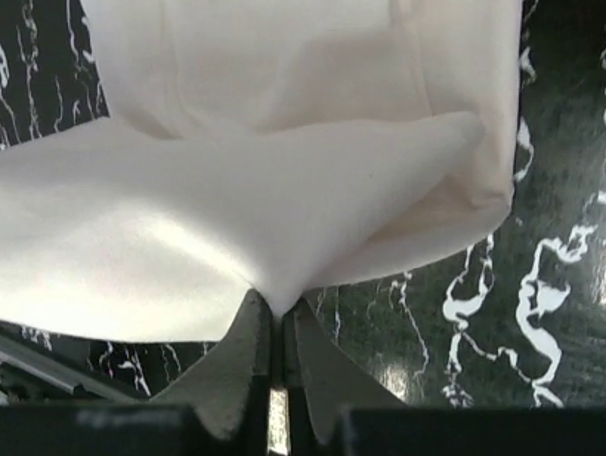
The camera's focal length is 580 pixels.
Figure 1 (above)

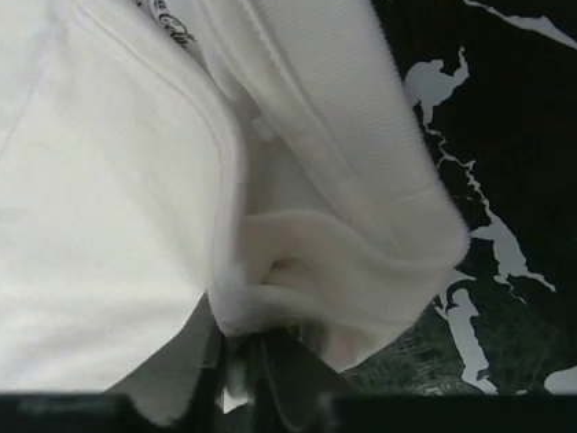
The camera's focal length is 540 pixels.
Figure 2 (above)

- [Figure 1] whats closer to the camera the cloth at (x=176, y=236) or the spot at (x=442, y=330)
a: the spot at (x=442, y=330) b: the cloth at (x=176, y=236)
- b
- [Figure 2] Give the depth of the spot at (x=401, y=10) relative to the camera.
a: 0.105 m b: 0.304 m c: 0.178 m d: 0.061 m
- a
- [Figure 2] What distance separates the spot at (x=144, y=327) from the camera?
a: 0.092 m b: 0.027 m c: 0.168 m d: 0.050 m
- c
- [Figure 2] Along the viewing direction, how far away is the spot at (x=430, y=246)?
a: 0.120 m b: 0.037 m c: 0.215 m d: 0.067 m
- a
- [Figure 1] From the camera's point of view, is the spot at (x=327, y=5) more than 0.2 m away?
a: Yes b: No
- a
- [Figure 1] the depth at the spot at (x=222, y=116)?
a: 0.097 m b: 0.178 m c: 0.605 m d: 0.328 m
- d
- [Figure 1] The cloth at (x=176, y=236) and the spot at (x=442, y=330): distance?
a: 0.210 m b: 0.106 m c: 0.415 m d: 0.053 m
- a
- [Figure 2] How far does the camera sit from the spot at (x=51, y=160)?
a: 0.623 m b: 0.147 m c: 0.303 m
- b
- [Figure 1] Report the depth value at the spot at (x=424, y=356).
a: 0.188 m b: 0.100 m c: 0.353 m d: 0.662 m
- c
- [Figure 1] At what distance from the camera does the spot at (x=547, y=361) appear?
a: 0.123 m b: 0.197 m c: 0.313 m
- c
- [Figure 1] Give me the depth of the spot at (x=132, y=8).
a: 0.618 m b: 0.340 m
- b
